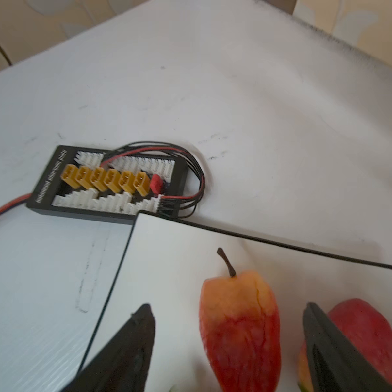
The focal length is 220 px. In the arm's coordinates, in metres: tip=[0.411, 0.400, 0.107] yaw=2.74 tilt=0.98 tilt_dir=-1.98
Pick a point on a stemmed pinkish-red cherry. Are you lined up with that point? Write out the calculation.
Stemmed pinkish-red cherry: pixel (239, 325)
Where the gripper would land, going straight down: (223, 316)
Error right in the picture ≈ 0.009 m
Error up in the picture ≈ -0.005 m
Picture right, in the arm's axes = (cos(yaw), sin(yaw)) = (cos(2.74), sin(2.74)) = (-0.920, 0.391)
Picture up, in the arm's axes = (-sin(yaw), cos(yaw)) = (-0.391, -0.920)
Move = error right * picture right + error up * picture up = 0.009 * (-0.920, 0.391) + (-0.005) * (-0.391, -0.920) = (-0.006, 0.008) m
New position = tip + move = (0.411, 0.400) + (-0.006, 0.008) = (0.405, 0.408) m
Distance to move = sqrt((-0.006)^2 + 0.008^2) = 0.010 m
Lined up (within 0.02 m)? 0.010 < 0.02, so yes
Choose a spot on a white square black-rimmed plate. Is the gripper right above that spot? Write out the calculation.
White square black-rimmed plate: pixel (165, 257)
Where the gripper would land, going straight down: (223, 316)
Error right in the picture ≈ -0.048 m
Error up in the picture ≈ 0.041 m
Picture right, in the arm's axes = (cos(yaw), sin(yaw)) = (cos(2.74), sin(2.74)) = (-0.920, 0.391)
Picture up, in the arm's axes = (-sin(yaw), cos(yaw)) = (-0.391, -0.920)
Move = error right * picture right + error up * picture up = -0.048 * (-0.920, 0.391) + 0.041 * (-0.391, -0.920) = (0.028, -0.056) m
New position = tip + move = (0.411, 0.400) + (0.028, -0.056) = (0.439, 0.344) m
Distance to move = sqrt(0.028^2 + (-0.056)^2) = 0.063 m
Lined up (within 0.02 m)? 0.063 >= 0.02, so no
